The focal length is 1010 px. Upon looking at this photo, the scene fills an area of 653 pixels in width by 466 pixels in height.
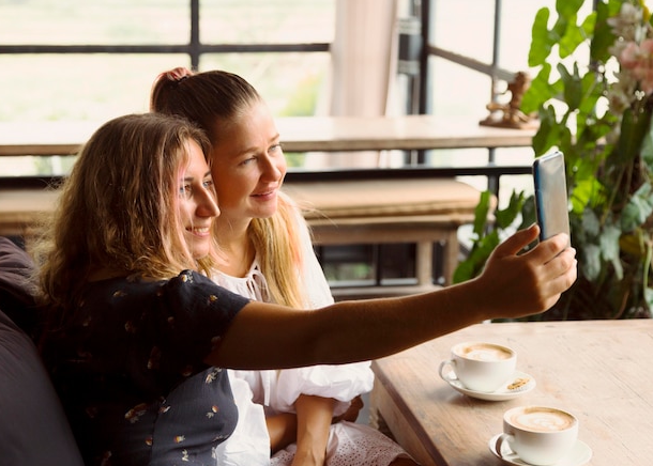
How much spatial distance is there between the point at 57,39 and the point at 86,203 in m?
4.10

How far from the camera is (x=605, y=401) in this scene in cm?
160

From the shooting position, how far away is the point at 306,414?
1791 mm

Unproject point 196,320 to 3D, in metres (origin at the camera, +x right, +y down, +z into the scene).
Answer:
(-0.16, 0.11, 1.26)

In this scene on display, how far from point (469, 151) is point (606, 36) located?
2517mm

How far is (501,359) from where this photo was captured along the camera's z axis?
1.61 m

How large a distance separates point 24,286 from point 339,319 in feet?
1.95

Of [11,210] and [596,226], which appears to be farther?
[11,210]

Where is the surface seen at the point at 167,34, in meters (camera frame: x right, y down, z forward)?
(-0.84, -1.05, 5.37)

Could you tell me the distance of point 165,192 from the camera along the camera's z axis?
55.9 inches

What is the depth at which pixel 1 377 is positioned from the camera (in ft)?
4.11

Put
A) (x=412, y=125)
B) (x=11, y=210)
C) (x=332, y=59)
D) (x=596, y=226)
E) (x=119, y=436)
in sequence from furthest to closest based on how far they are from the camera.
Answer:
(x=332, y=59)
(x=412, y=125)
(x=11, y=210)
(x=596, y=226)
(x=119, y=436)

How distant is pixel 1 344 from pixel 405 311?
0.54m

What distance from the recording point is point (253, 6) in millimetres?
5481

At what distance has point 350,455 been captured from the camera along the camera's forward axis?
1.77 metres

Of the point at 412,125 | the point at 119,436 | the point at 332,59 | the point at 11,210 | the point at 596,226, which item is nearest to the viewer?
the point at 119,436

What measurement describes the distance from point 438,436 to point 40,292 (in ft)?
2.07

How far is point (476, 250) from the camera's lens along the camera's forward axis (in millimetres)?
2941

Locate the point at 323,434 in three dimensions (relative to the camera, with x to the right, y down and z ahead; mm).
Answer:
(-5, 353, 1772)

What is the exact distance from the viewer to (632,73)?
2.52 metres

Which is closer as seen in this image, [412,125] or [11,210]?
[11,210]

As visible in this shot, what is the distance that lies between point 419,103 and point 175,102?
3.77 meters

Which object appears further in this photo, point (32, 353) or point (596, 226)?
point (596, 226)
